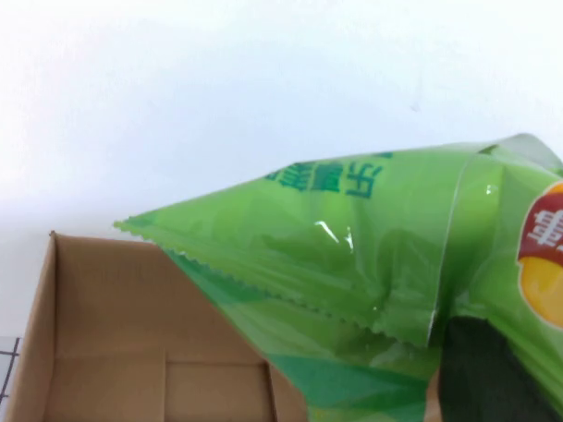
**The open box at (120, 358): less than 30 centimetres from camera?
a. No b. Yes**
a.

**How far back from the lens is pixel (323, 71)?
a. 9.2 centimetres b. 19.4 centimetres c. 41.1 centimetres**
c.

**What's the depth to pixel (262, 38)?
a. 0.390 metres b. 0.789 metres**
a.

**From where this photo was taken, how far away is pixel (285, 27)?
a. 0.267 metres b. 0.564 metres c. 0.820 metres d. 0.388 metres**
d.

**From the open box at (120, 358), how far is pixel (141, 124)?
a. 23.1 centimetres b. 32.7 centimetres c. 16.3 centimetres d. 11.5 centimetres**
a.

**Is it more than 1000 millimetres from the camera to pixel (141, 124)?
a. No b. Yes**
a.

